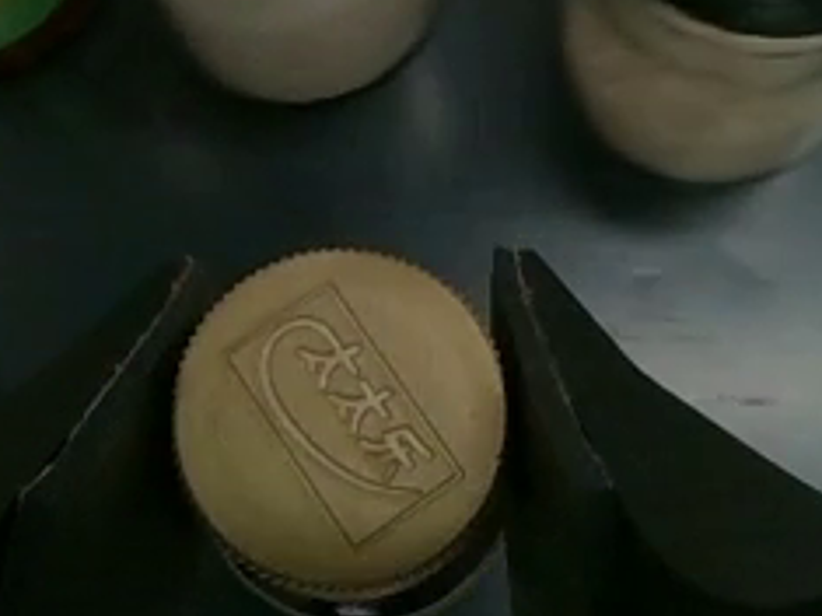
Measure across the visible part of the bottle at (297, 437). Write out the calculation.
Actual size ~ 2.7 cm
Endpoints: (173, 437), (505, 437)
Size in pixels = 505 - 173 = 332 px
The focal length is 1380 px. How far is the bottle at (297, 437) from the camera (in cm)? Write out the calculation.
Depth = focal length * actual size / size in pixels = 1380 * 2.7 / 332 = 11.2 cm
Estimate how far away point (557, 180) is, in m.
0.303
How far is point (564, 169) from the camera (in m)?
0.303
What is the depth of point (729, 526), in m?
0.076
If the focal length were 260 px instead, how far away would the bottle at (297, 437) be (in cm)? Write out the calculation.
Depth = focal length * actual size / size in pixels = 260 * 2.7 / 332 = 2.1 cm
